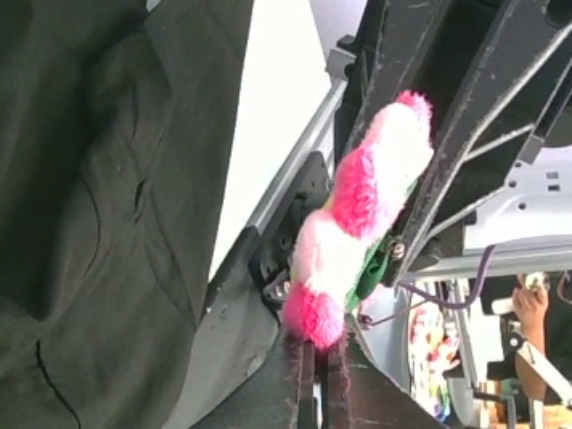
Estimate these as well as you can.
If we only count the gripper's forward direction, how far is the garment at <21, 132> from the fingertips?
~0.119 metres
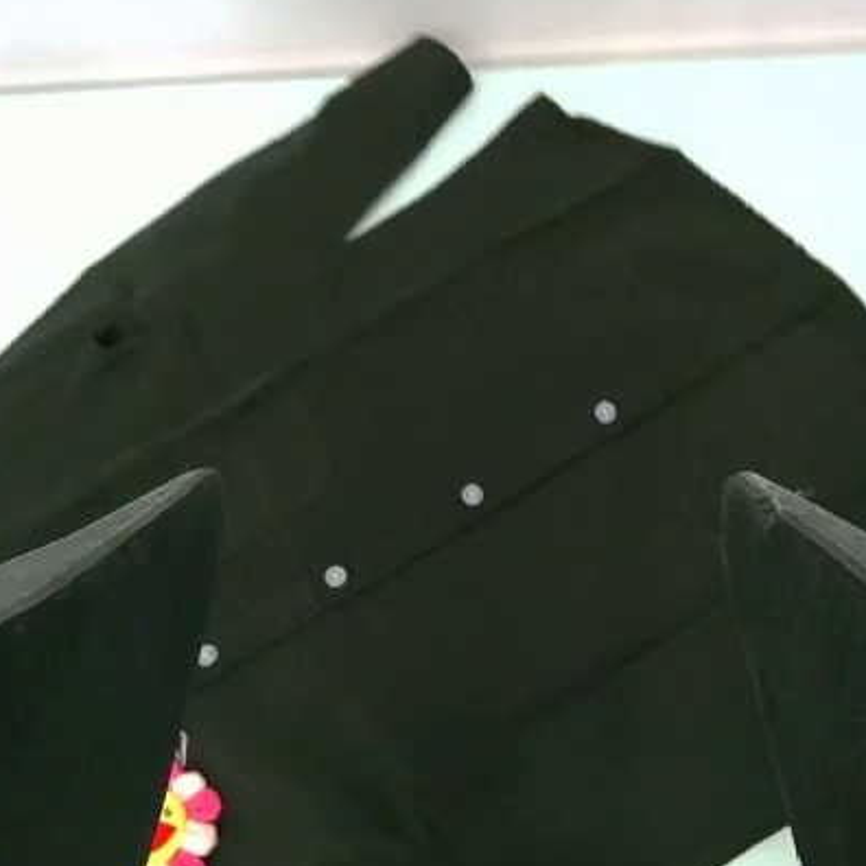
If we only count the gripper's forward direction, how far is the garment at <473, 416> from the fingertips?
~0.230 metres
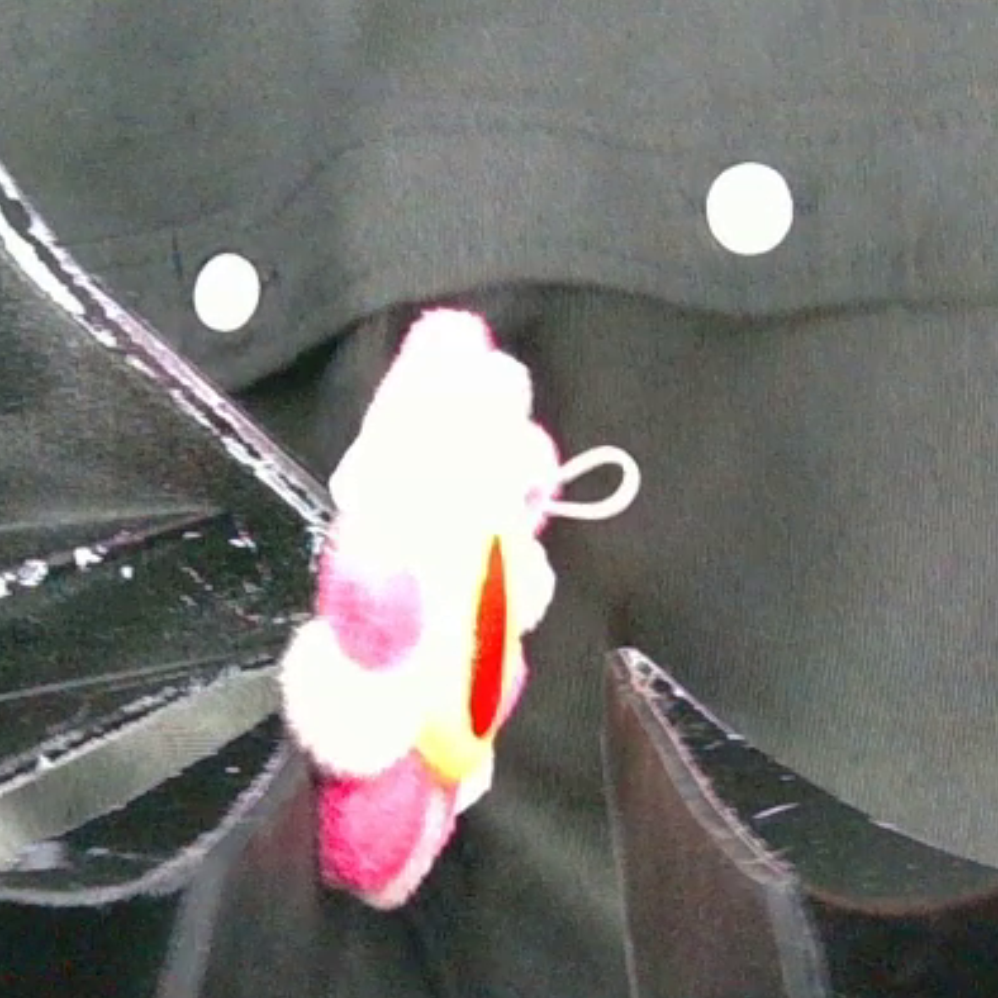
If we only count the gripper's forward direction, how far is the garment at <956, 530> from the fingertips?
~0.011 metres
